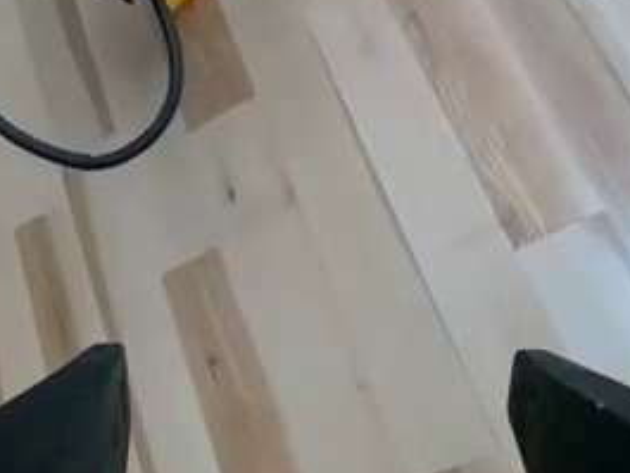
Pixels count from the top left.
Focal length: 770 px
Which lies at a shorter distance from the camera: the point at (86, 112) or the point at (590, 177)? point at (590, 177)
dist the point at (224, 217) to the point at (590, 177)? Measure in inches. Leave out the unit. 7.4
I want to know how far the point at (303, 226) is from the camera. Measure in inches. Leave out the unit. 16.2
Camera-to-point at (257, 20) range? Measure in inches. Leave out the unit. 18.0
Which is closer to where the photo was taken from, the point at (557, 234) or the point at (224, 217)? point at (557, 234)
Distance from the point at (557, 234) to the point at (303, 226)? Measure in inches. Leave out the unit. 5.0
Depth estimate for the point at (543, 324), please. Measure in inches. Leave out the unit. 14.1
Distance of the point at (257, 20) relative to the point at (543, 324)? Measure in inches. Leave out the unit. 9.4
